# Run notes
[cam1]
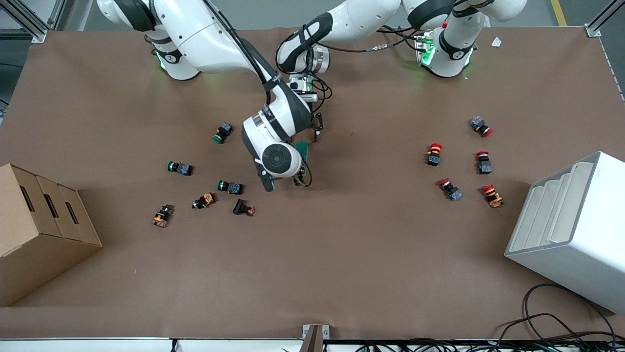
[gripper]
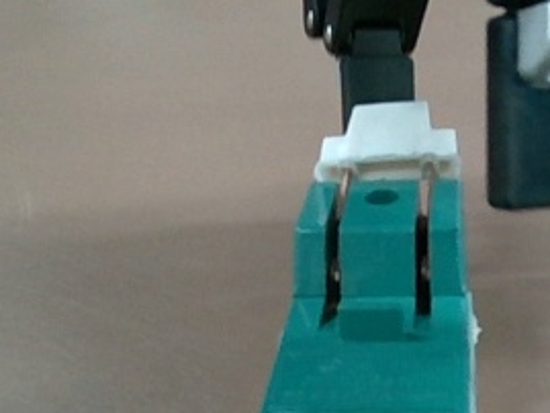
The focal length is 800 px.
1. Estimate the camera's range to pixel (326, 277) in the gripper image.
192 millimetres
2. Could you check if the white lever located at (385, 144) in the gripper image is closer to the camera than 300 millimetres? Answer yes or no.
yes
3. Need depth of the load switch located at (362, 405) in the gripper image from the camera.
155 millimetres
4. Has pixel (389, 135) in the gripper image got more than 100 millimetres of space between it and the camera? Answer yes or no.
yes
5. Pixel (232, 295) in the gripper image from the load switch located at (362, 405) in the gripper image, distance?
106 millimetres
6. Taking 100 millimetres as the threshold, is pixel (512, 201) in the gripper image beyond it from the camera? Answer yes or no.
yes
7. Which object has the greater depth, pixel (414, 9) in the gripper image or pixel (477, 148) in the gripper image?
pixel (477, 148) in the gripper image
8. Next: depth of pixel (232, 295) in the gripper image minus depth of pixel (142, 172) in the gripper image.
-101 millimetres
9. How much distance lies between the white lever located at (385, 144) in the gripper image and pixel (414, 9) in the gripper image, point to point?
54 millimetres
